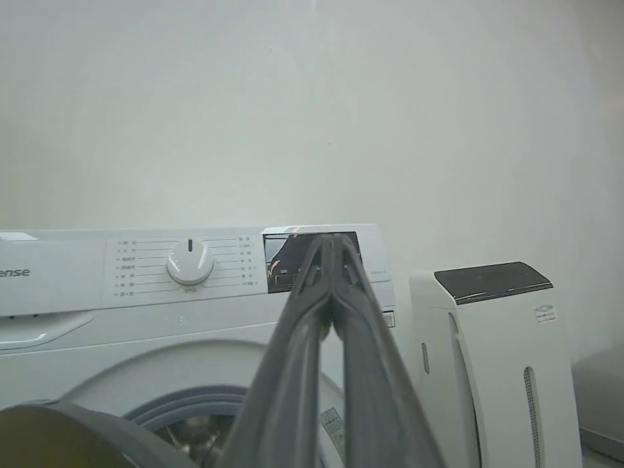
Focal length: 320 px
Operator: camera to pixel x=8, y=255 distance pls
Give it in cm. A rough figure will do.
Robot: 38 cm.
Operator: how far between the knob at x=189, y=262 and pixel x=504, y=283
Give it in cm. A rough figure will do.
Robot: 75 cm.
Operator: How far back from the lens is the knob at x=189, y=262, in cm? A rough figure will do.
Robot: 42 cm.
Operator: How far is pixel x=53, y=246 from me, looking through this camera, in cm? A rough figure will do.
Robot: 40 cm.
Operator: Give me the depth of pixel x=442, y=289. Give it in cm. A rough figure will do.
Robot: 78 cm.
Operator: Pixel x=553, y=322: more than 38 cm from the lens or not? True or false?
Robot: True.
